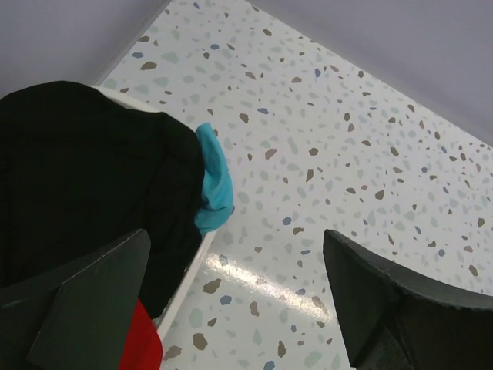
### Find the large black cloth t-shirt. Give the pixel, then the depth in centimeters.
(77, 169), 29.2 cm

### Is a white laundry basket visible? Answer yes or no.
yes

